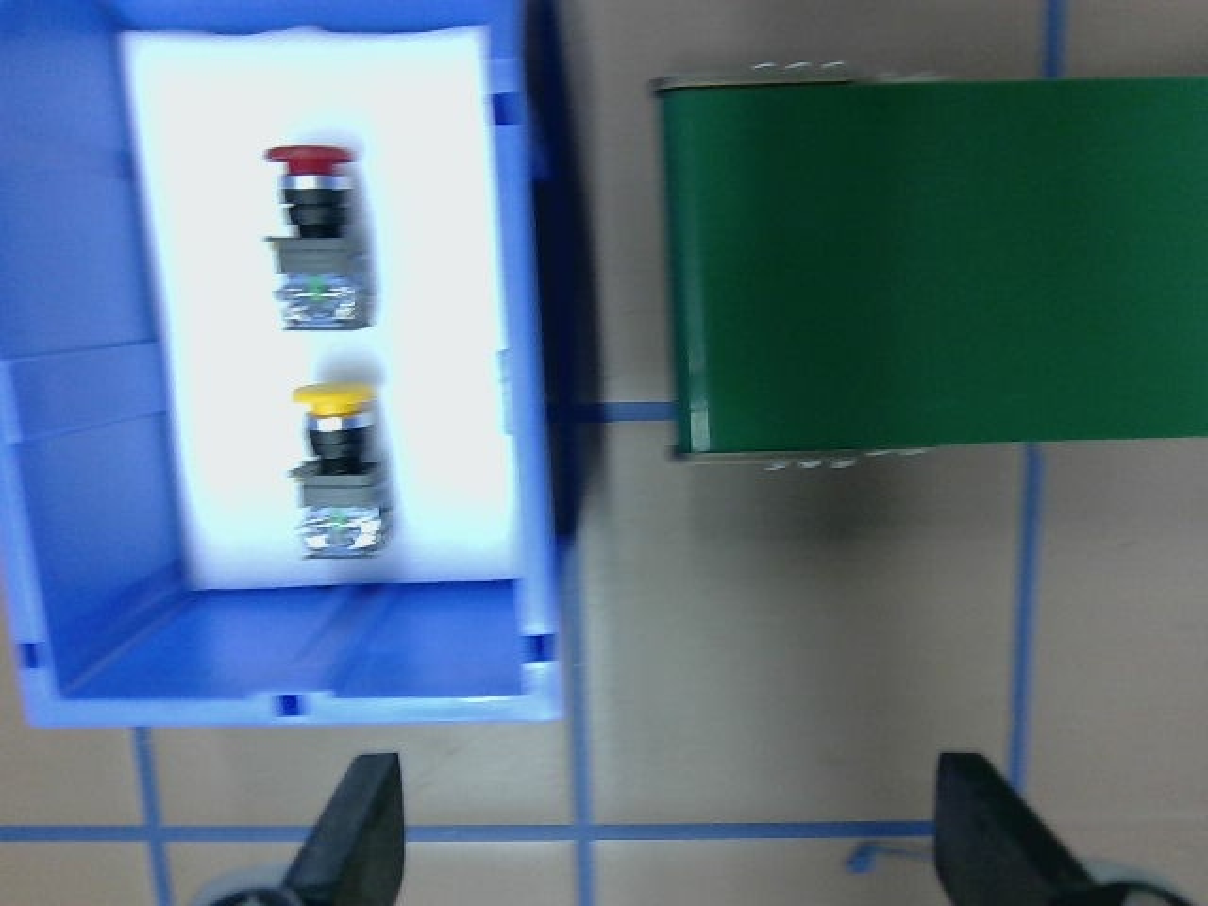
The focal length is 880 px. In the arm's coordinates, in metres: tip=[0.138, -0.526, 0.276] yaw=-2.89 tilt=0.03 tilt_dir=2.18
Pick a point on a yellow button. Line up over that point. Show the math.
Yellow button: pixel (335, 459)
Going straight down, the gripper lands at: (631, 492)
Offset right in the image ≈ -0.138 m
Offset up in the image ≈ 0.024 m
Image right, in the arm's axes = (cos(yaw), sin(yaw)) = (cos(-2.89), sin(-2.89)) = (-0.969, -0.249)
Image up, in the arm's axes = (-sin(yaw), cos(yaw)) = (0.249, -0.969)
Move = offset right × image right + offset up × image up = -0.138 × (-0.969, -0.249) + 0.024 × (0.249, -0.969) = (0.140, 0.011) m
Target = tip + move = (0.138, -0.526) + (0.140, 0.011) = (0.278, -0.515) m
Distance to move = √(0.140² + 0.011²) = 0.140 m
Lined up to begin with (within 0.02 m)? 0.140 ≥ 0.02, so no
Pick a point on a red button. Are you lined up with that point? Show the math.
Red button: pixel (310, 210)
Going straight down, the gripper lands at: (631, 492)
Offset right in the image ≈ -0.140 m
Offset up in the image ≈ 0.136 m
Image right, in the arm's axes = (cos(yaw), sin(yaw)) = (cos(-2.89), sin(-2.89)) = (-0.969, -0.249)
Image up, in the arm's axes = (-sin(yaw), cos(yaw)) = (0.249, -0.969)
Move = offset right × image right + offset up × image up = -0.140 × (-0.969, -0.249) + 0.136 × (0.249, -0.969) = (0.170, -0.097) m
Target = tip + move = (0.138, -0.526) + (0.170, -0.097) = (0.308, -0.623) m
Distance to move = √(0.170² + (-0.097)²) = 0.196 m
Lined up (within 0.02 m)? 0.196 ≥ 0.02, so no
